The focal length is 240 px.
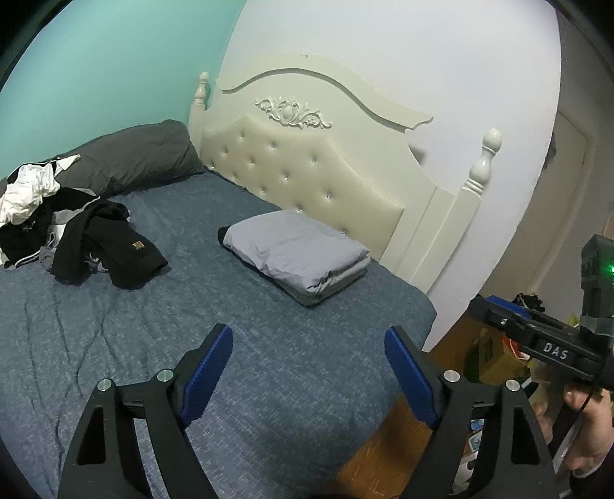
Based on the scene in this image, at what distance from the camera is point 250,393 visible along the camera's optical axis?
360 millimetres

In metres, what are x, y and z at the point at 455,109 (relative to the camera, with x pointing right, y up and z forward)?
(0.462, 0.472, 0.520)

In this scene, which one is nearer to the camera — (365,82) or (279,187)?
(365,82)

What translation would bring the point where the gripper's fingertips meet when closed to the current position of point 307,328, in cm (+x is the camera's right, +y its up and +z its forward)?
(-0.1, -12.1, 38.6)

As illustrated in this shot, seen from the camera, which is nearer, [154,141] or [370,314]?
[370,314]

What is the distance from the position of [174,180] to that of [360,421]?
115.1 centimetres

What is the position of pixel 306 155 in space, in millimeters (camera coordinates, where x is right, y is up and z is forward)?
(-6, 380, 806)

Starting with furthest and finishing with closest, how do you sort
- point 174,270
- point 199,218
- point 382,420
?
point 199,218 > point 174,270 > point 382,420

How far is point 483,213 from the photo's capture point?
0.612 metres

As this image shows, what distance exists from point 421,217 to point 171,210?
88.0 centimetres

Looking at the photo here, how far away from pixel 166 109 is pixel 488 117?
4.788ft

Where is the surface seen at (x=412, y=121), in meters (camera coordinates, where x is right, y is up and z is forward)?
(0.314, 0.415, 0.573)

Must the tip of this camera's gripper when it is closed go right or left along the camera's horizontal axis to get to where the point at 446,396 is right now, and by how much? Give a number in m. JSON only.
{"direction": "right", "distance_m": 0.049}

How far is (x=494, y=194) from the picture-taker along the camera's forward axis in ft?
1.855

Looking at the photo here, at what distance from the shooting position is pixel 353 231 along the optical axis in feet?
2.705

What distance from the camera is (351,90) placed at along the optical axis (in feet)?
2.059

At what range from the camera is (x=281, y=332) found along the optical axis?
0.493 m

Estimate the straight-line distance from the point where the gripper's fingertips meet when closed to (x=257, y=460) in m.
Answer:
0.310

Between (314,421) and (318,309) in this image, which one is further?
(318,309)

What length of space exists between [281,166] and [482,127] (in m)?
0.753

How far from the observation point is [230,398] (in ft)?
1.117

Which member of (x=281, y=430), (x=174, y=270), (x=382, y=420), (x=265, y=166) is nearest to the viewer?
(x=281, y=430)

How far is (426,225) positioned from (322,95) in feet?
1.901

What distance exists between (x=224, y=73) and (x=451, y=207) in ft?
3.885

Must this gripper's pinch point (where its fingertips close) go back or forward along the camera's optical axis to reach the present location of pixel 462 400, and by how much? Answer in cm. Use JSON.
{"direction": "back", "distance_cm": 7.4}

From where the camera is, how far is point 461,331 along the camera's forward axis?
1478 mm

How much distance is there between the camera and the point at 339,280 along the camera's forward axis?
577 mm
